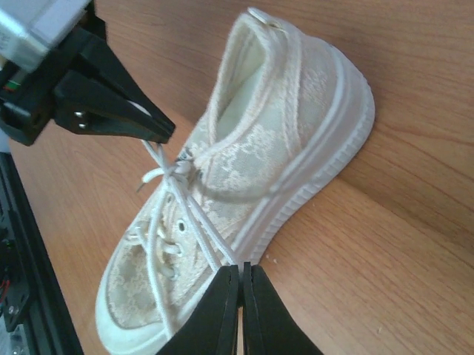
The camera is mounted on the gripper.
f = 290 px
Q1. would the gripper's fingertips end up beyond the sneaker at (x=286, y=118) after going 82 millimeters forward?
A1. Yes

Q2. From the sneaker at (x=286, y=118) to the sole at (x=343, y=133): what is the 3D move in camera-relative left/right, up/down and forward/back? No need to be exact.
A2. Right: 32 millimeters / down: 4 millimeters / forward: 17 millimeters

